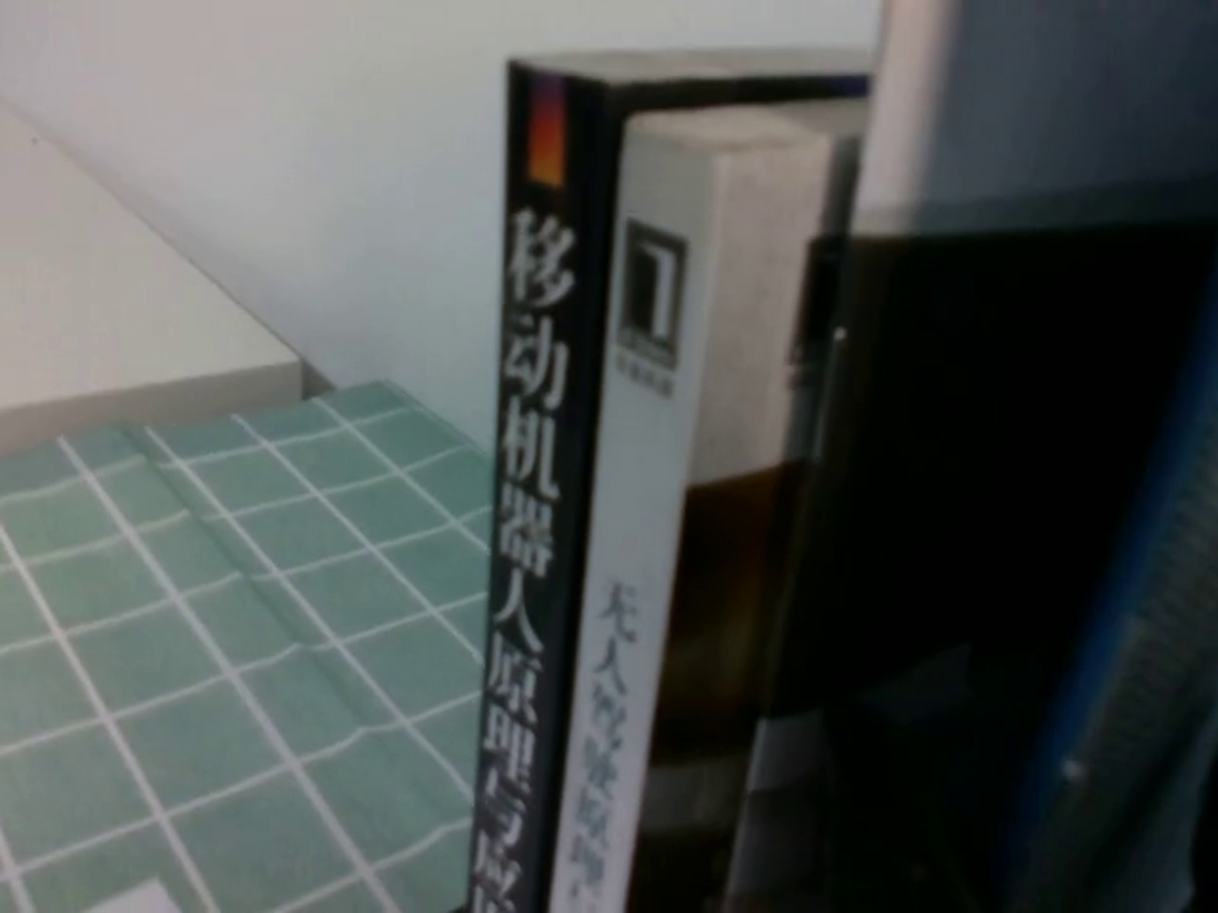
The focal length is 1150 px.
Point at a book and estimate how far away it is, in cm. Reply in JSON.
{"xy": [729, 194], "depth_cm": 8.9}
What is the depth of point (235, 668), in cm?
39.3
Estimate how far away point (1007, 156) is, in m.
0.090
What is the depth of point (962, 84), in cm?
8.5
